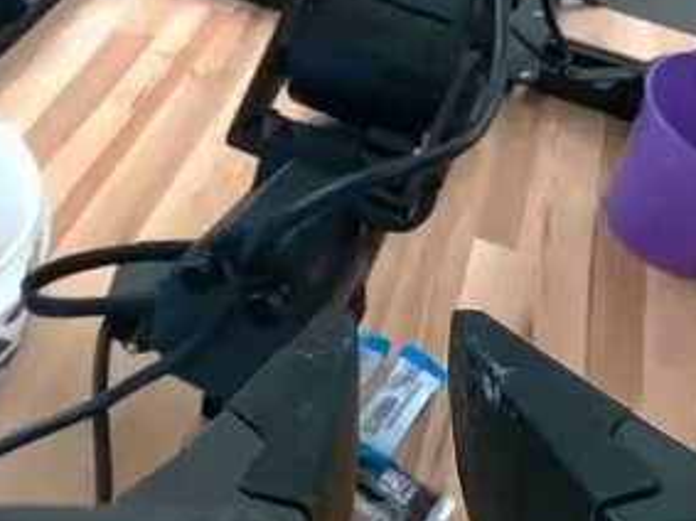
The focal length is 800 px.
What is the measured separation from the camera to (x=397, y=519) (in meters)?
0.44

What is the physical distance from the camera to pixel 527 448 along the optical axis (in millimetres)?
75

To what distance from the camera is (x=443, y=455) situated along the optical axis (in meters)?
0.48

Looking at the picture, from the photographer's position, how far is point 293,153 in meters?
0.30

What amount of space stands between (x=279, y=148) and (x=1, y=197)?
22.9 centimetres

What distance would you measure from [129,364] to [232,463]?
0.44 metres

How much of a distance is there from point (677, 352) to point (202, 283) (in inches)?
16.09

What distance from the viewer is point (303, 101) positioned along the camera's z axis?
30.7 centimetres

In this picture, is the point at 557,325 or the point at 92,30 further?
the point at 92,30

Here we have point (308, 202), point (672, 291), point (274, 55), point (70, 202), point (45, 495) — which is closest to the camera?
point (308, 202)

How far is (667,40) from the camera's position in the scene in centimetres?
82.0

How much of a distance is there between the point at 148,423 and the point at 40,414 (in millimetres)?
61

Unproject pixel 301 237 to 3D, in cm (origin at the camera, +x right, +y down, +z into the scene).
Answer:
(-1.6, -0.8, 27.6)

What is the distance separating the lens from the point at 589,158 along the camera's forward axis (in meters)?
0.68

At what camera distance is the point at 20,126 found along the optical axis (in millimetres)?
593

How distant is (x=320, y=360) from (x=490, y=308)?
48.4cm

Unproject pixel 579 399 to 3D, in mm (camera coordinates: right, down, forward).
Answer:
(22, 13, 79)

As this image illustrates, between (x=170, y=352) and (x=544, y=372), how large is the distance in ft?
0.72

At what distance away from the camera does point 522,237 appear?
0.61 metres

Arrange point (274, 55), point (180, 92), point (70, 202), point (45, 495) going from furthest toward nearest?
1. point (180, 92)
2. point (70, 202)
3. point (45, 495)
4. point (274, 55)

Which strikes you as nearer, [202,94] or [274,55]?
[274,55]

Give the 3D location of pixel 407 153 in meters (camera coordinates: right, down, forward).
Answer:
(0.022, -0.040, 0.292)
